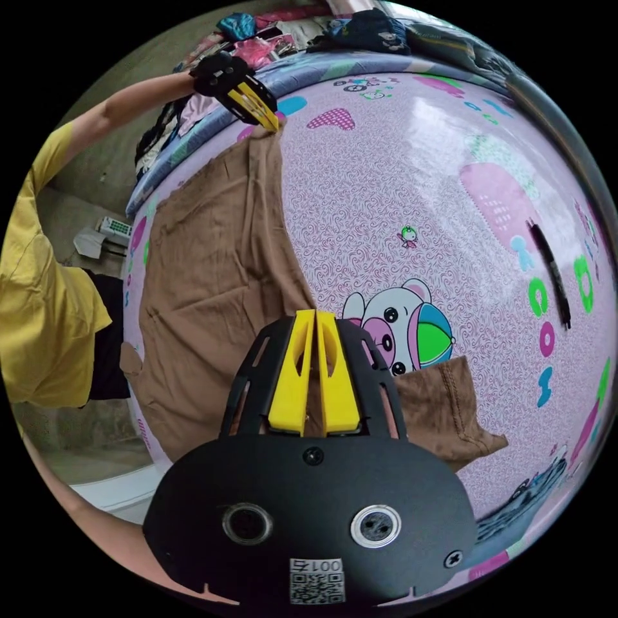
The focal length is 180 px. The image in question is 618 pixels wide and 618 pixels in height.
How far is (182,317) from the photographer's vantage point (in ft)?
0.945

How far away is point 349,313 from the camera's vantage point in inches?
7.85

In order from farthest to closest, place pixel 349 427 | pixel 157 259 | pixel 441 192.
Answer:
pixel 157 259
pixel 441 192
pixel 349 427

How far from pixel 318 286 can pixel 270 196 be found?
17.9cm

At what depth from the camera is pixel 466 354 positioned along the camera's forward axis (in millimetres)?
152

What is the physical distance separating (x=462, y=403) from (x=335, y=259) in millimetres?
229

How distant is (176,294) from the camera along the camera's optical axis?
303mm

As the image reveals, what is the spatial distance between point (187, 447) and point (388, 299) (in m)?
0.435

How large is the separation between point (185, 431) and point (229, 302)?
278 millimetres

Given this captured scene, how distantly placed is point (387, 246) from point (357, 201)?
0.077 metres

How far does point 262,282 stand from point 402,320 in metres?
0.181

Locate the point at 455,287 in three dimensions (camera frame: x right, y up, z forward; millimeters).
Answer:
(161, 31, 162)

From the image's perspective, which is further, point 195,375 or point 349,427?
point 195,375

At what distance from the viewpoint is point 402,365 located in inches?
6.94

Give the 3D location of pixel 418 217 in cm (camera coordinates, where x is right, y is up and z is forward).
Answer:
(13.1, 12.0, 17.9)

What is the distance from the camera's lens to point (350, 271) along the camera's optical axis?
203 mm

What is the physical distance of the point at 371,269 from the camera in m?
0.195

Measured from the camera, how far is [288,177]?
0.246m

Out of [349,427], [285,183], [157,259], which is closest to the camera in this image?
[349,427]

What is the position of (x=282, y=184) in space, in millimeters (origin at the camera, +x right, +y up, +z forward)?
(-46, 213, 248)

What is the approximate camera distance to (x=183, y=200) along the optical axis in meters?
0.346

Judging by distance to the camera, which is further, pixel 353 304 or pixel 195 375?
pixel 195 375

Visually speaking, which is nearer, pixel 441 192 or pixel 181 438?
pixel 441 192
